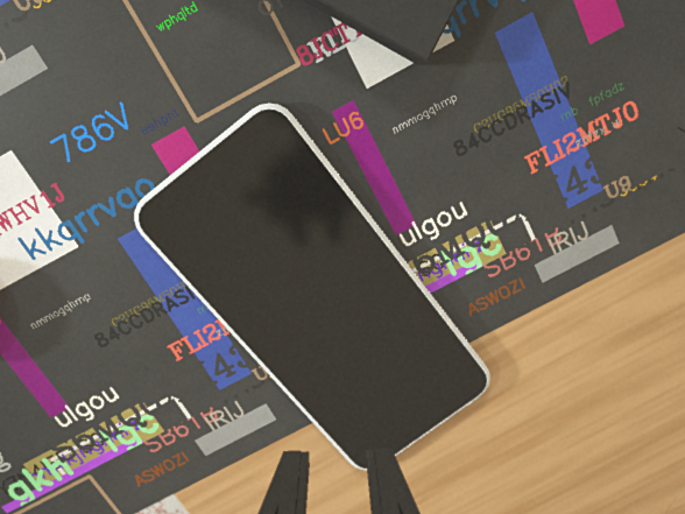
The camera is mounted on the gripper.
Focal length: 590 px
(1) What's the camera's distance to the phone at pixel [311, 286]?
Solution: Depth: 24.2cm.
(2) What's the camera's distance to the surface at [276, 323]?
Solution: Depth: 24.5cm.
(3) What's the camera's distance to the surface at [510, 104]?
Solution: Depth: 23.5cm.
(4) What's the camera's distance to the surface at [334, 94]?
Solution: Depth: 23.0cm.
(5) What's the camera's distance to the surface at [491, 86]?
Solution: Depth: 23.3cm.
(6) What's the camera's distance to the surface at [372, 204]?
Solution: Depth: 24.3cm.
